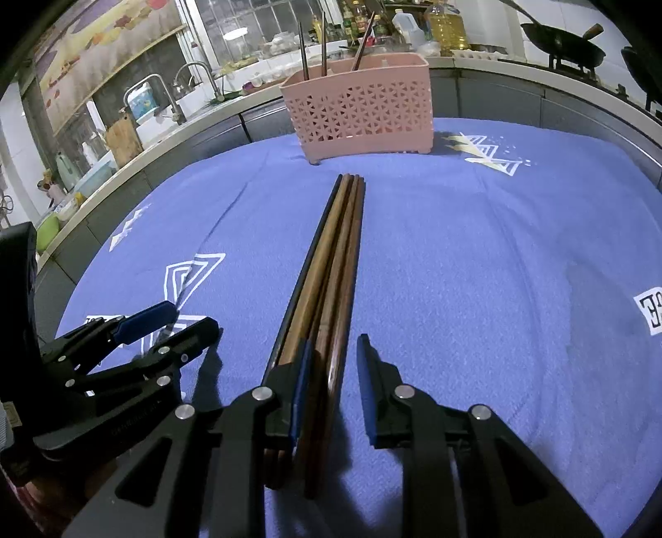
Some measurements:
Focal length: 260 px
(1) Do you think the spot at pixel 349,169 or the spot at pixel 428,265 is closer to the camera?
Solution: The spot at pixel 428,265
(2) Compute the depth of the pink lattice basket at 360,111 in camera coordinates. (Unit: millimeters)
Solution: 226 mm
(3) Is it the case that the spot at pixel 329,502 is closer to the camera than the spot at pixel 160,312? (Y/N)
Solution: Y
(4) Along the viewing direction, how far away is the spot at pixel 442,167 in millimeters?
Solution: 217 mm
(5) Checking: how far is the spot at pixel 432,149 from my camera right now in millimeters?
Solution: 255 mm
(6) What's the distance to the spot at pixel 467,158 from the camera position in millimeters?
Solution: 225 mm
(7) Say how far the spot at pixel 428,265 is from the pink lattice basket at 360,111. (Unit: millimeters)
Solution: 189 mm
